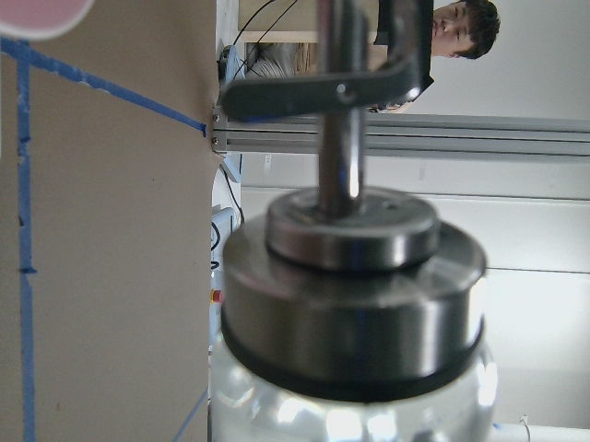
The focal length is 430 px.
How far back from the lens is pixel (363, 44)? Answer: The camera's distance to pixel (363, 44) comes out to 15.4 centimeters.
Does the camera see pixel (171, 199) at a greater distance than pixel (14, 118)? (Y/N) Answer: Y
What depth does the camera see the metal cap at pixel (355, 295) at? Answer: Measured from the camera, the metal cap at pixel (355, 295) is 14.9 centimeters away.
